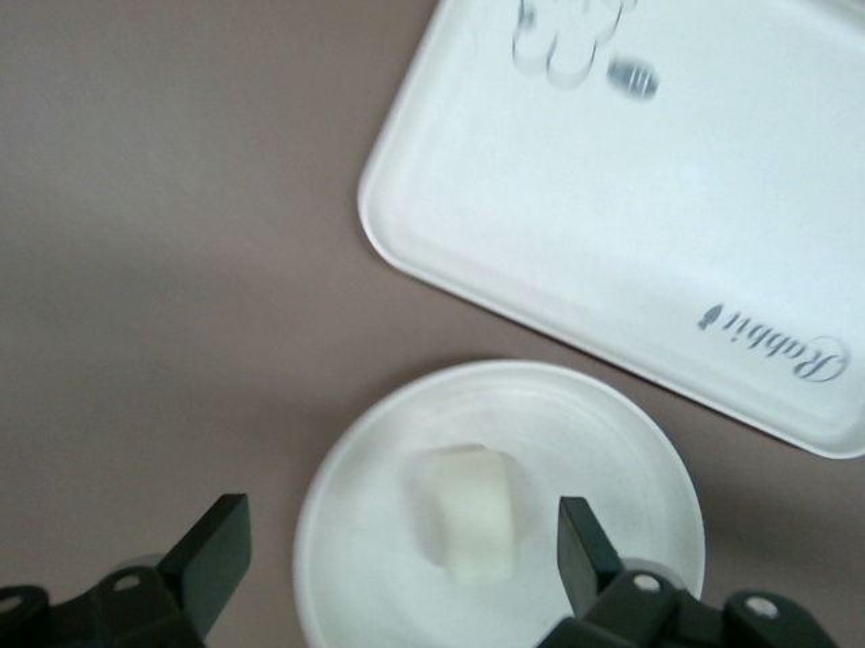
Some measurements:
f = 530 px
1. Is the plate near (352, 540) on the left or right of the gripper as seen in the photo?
Looks like left.
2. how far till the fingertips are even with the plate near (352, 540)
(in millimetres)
About 81 mm, forward only.
